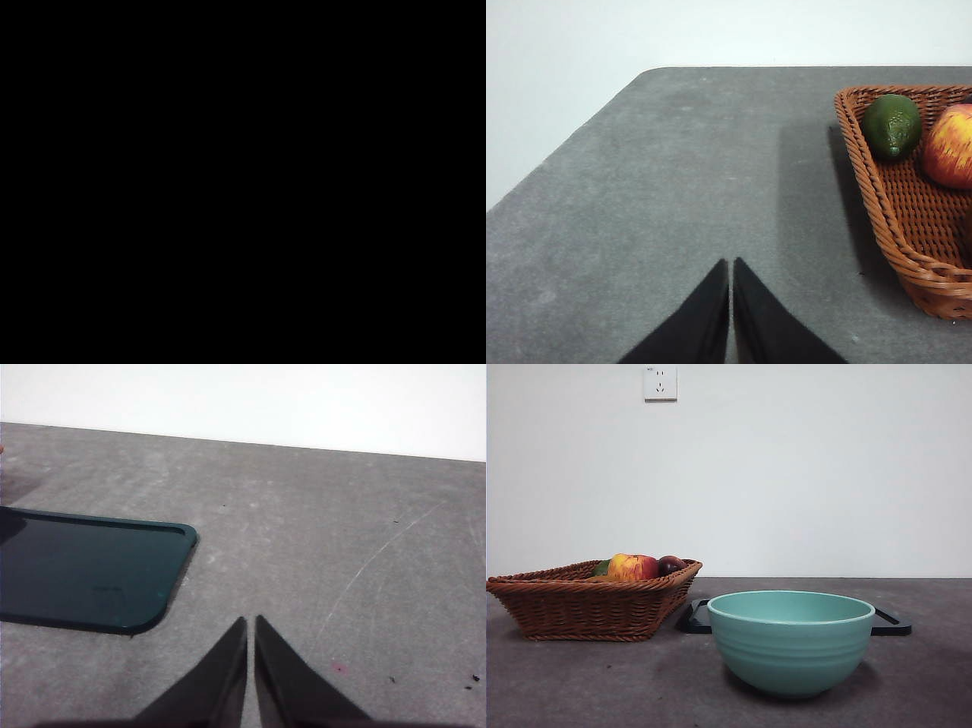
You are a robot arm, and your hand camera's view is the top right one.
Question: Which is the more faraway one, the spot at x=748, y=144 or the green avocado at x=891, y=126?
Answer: spot at x=748, y=144

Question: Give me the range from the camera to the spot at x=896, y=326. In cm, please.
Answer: 22.7

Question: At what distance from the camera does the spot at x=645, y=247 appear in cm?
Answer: 29.4

